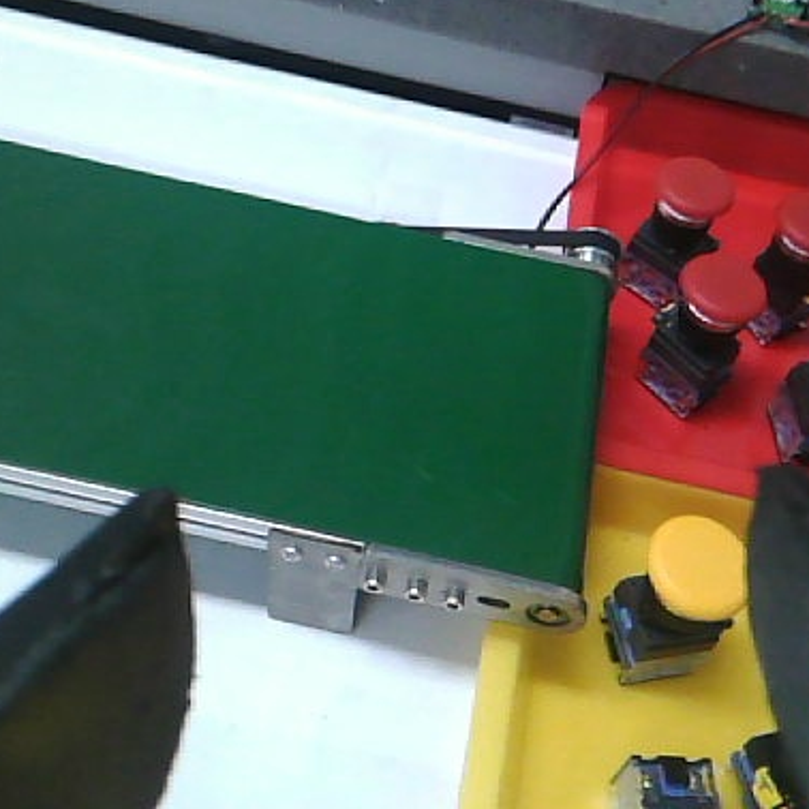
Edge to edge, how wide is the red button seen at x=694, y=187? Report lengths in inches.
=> 1.4 inches
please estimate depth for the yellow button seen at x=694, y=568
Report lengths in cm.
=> 36.5 centimetres
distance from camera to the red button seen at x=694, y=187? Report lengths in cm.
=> 49.0 centimetres
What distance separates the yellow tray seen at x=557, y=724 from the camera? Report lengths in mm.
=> 400 millimetres
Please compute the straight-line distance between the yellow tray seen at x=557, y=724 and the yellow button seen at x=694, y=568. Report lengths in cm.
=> 8.9 centimetres
